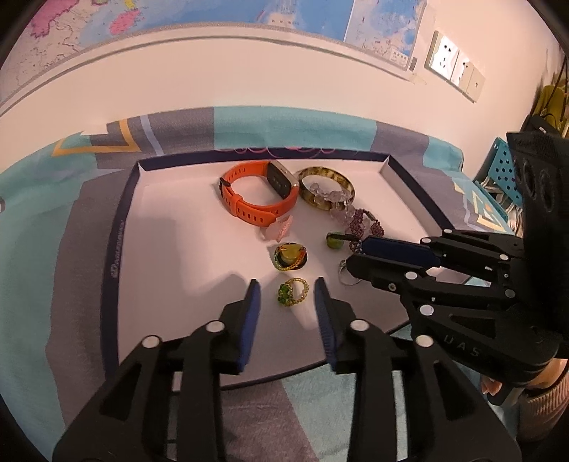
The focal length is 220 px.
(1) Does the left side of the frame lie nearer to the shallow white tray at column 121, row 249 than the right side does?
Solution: yes
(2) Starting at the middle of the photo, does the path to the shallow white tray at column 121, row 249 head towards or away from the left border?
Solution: towards
